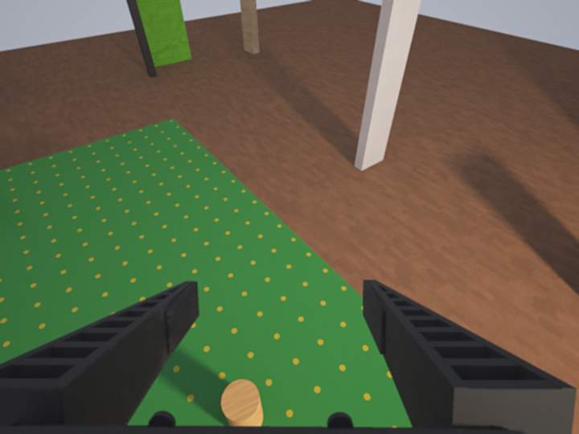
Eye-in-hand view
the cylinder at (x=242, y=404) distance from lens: 28.9 cm
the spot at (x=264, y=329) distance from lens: 40.1 cm
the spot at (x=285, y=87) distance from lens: 261.0 cm
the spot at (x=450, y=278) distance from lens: 126.1 cm
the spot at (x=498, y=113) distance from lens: 227.1 cm
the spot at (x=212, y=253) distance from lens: 48.9 cm
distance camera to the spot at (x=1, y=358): 37.5 cm
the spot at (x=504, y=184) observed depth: 169.0 cm
